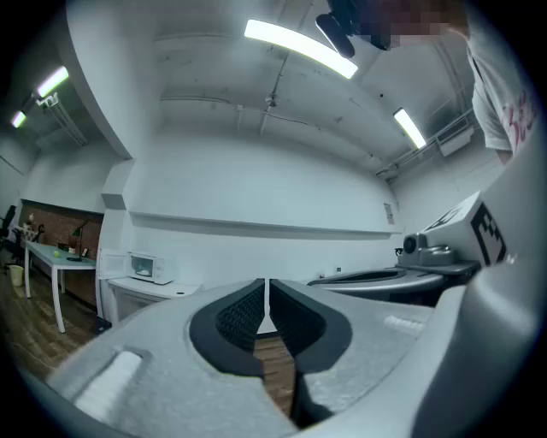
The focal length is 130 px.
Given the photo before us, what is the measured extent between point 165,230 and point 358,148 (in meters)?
3.528

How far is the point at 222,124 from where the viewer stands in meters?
1.836

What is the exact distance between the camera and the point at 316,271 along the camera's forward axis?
5.703 feet

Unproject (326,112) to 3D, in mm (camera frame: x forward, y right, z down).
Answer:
(1760, 942, -1778)

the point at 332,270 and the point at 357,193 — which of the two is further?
the point at 357,193

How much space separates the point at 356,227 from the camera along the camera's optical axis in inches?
81.77

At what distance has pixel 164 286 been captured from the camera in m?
0.882

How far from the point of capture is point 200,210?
1.378 metres

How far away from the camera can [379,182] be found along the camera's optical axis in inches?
113.62

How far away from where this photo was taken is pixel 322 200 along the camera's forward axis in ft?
6.506

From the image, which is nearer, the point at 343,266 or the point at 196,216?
the point at 196,216

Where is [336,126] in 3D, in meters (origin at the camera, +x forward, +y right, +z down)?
(1.990, 1.230, -1.698)

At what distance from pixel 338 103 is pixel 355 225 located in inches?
83.49

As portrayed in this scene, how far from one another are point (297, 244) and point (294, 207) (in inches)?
20.57

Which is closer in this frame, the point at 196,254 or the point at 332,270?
the point at 196,254

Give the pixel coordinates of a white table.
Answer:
(167,289)

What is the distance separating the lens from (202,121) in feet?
5.657

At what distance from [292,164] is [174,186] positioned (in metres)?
1.740
